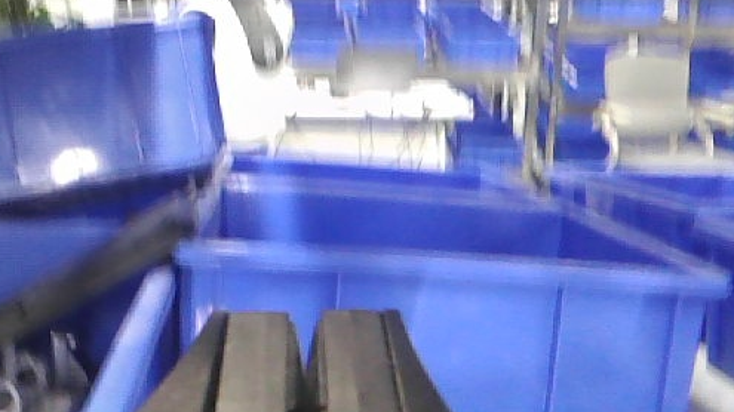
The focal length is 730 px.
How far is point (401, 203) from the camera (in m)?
0.938
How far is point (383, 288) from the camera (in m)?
0.621
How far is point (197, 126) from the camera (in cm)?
84.2
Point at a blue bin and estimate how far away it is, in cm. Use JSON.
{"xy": [553, 319], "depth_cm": 63.2}
